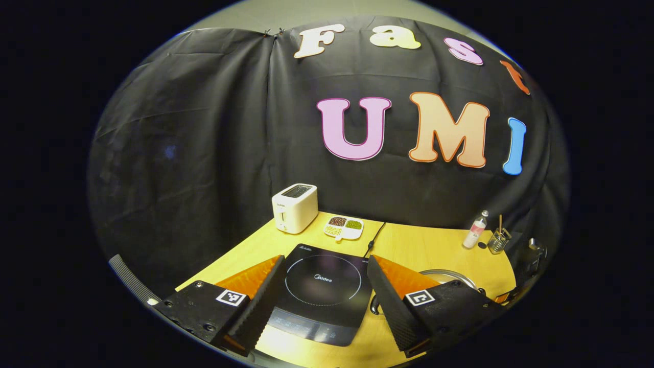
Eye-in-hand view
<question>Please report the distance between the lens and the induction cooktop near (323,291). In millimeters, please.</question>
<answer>About 312 mm from the camera.</answer>
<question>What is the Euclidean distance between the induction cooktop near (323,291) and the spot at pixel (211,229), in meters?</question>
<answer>Estimated: 0.600 m.</answer>
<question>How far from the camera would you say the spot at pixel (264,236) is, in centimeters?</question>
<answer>Estimated at 57.8 cm.</answer>
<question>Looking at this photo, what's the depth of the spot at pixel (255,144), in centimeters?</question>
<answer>74.1 cm, roughly.</answer>
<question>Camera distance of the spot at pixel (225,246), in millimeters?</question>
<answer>Depth: 663 mm.</answer>
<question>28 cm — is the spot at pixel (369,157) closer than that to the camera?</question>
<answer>no</answer>
